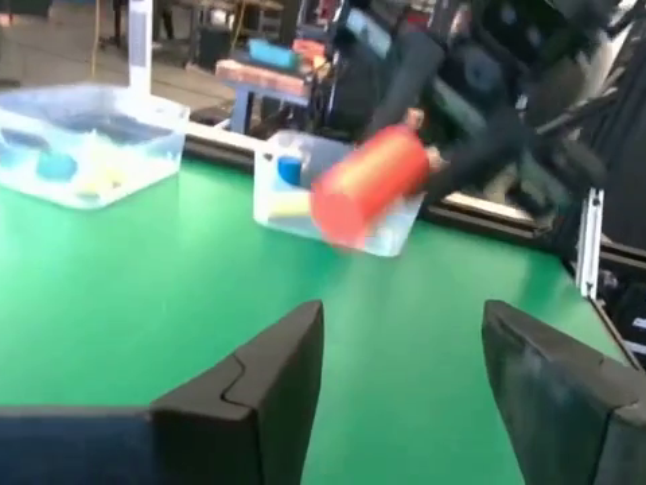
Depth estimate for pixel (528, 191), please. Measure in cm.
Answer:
25.1
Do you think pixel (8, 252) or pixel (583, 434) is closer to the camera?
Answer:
pixel (583, 434)
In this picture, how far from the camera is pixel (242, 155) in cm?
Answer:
67.8
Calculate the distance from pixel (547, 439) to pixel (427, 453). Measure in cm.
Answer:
22.9
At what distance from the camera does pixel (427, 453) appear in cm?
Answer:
27.4
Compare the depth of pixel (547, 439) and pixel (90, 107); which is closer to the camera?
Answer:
pixel (547, 439)
